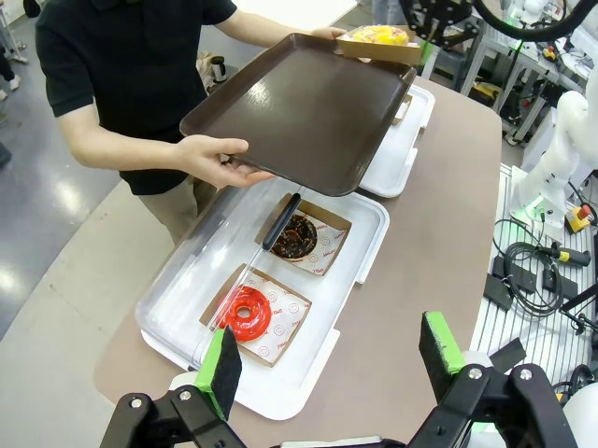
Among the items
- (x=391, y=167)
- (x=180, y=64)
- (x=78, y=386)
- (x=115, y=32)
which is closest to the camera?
(x=115, y=32)

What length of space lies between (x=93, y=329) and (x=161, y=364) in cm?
110.5

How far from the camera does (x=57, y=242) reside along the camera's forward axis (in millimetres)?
1562

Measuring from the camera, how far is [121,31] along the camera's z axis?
0.482 m

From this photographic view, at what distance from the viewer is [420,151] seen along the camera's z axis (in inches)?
35.96

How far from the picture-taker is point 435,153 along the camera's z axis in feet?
3.023

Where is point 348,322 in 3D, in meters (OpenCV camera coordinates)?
(0.103, 0.166, 0.595)

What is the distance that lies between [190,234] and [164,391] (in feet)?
0.971

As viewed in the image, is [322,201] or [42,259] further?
[42,259]

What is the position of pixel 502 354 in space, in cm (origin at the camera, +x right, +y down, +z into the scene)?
(56.7, 33.2, 75.1)

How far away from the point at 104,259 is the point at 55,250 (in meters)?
0.327

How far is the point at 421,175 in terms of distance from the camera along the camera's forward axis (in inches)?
33.68

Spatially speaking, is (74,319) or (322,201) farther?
(74,319)

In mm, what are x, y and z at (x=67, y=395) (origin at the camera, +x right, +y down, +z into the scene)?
(-1022, 748, 1174)

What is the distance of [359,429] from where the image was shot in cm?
48.6

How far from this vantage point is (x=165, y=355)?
0.521 metres

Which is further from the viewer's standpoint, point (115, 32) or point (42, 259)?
point (42, 259)

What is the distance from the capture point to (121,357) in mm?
540

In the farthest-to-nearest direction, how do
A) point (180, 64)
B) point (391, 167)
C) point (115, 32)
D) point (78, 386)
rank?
point (78, 386) → point (391, 167) → point (180, 64) → point (115, 32)

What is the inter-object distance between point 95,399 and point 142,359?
103.3 centimetres

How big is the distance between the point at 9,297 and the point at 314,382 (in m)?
1.746

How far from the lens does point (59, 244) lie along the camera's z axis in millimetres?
1561

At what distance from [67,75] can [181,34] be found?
245mm
